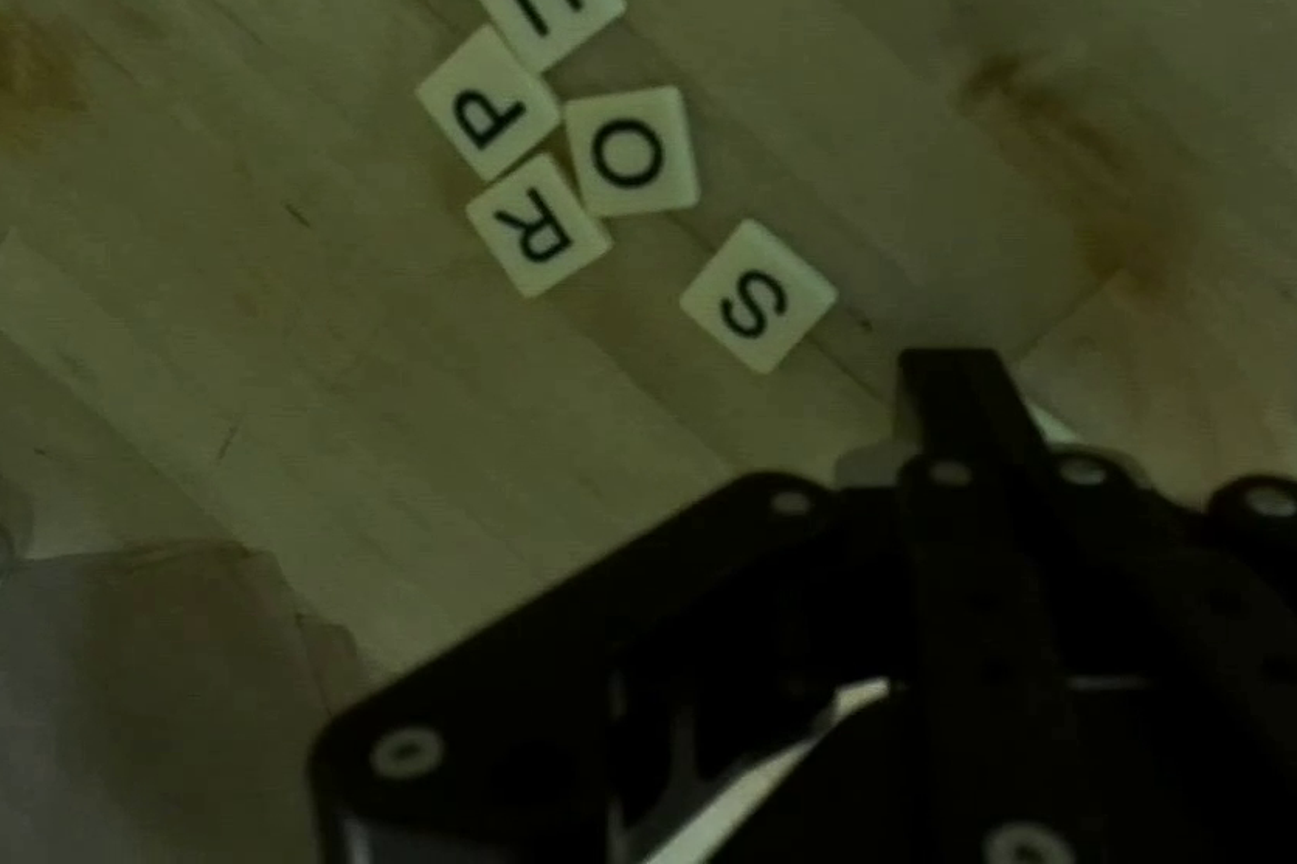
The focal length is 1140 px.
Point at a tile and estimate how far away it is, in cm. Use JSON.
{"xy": [760, 295], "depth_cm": 17.8}
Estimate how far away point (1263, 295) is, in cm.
15.9
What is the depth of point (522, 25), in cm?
17.2
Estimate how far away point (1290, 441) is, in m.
0.165
